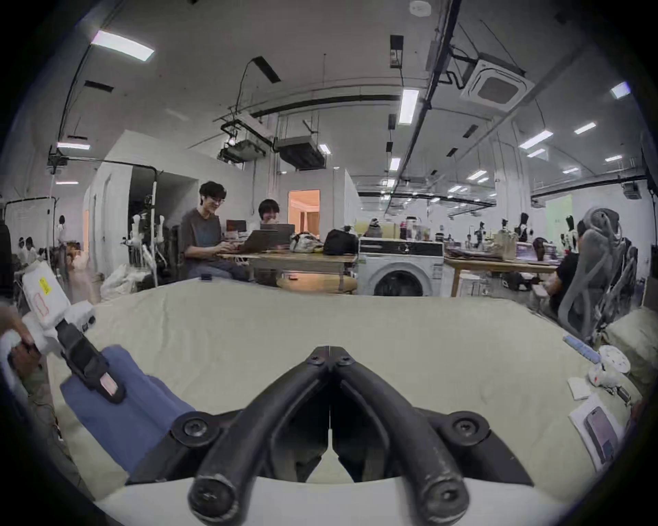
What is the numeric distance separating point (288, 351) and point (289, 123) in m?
7.406

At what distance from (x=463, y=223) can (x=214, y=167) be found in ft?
29.894

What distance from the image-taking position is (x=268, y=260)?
135.0 centimetres

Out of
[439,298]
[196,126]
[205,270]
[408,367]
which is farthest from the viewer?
[196,126]

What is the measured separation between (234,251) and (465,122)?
26.132 ft

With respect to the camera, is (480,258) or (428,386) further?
(480,258)

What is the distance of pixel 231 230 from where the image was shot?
185.68 inches

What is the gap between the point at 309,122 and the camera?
18.841 ft

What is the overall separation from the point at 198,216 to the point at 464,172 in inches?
359.97

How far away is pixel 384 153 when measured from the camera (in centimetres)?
715.0

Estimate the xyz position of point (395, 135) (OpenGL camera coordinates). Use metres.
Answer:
(2.645, 5.053, -6.368)

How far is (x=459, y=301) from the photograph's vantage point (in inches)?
33.51

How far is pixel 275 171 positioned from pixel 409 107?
4665 millimetres

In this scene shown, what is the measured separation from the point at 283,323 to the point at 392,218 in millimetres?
8207

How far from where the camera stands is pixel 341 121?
5713mm

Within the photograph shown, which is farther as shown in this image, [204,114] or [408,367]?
[204,114]

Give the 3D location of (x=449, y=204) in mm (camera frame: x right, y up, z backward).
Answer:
(5283, 2579, -7221)

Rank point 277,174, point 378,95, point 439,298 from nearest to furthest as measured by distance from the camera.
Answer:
point 439,298 → point 378,95 → point 277,174

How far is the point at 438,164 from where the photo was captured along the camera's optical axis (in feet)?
23.267

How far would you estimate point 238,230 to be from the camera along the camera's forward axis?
16.486ft

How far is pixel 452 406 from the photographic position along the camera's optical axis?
247 mm

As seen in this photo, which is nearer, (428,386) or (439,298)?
(428,386)

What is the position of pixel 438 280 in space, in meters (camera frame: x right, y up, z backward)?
(0.739, -0.115, -1.184)
